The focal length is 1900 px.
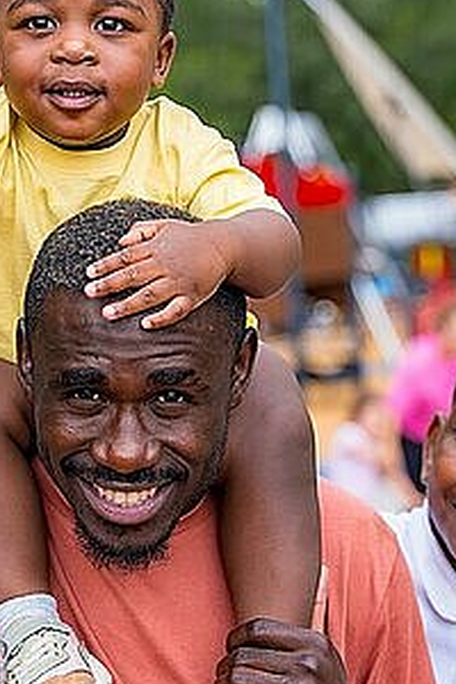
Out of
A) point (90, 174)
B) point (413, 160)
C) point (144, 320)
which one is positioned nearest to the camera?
point (144, 320)

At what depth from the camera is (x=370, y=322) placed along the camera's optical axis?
63.5 ft

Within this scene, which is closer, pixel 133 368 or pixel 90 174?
pixel 133 368

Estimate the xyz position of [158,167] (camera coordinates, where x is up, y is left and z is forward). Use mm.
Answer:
(215, 86, 2343)

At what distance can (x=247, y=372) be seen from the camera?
7.05 feet

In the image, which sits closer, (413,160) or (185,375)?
(185,375)

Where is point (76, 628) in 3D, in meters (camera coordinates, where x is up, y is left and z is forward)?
(-0.31, 0.17, 2.10)

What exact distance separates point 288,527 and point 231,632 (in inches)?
5.6

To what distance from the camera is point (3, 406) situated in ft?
7.12

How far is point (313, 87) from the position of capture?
36.0m

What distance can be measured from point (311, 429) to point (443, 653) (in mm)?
580

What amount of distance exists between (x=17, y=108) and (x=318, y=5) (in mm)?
19760

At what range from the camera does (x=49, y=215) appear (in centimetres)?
232

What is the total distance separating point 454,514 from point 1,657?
89cm

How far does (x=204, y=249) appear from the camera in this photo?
200cm

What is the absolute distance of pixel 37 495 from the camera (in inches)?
84.4

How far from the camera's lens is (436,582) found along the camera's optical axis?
8.86 ft

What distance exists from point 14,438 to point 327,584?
396mm

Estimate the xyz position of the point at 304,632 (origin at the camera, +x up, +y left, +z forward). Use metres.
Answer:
(-0.31, -0.08, 2.03)

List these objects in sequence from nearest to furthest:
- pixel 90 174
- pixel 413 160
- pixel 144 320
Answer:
pixel 144 320, pixel 90 174, pixel 413 160

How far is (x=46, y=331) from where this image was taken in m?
2.01

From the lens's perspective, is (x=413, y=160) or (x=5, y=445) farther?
(x=413, y=160)

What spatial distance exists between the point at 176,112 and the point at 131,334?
546mm
